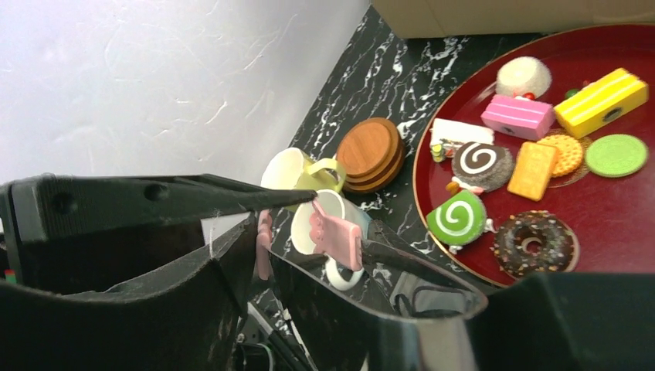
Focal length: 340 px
The chocolate donut located at column 531, row 226: how far in front of the fingers, along the direction the hand points?
A: 4.9 centimeters
B: 8.9 centimeters
B
The yellow cake slice: how far in front of the fingers, along the direction the hand points?
A: 18.5 centimeters
B: 29.8 centimeters
C: 11.4 centimeters
A
The red tray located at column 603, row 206: how far in front of the fingers, along the direction the hand points?
A: 15.7 centimeters
B: 6.3 centimeters
C: 9.9 centimeters
D: 24.7 centimeters
C
lateral delta fingertips to the red tray
A: left 26.5 centimeters
B: right 26.5 centimeters
B
The chocolate donut located at column 531, row 226 right of the gripper?
A: Yes
B: No
A
Left of the end effector or right of it, where's the yellow cake slice?
A: left
B: right
B
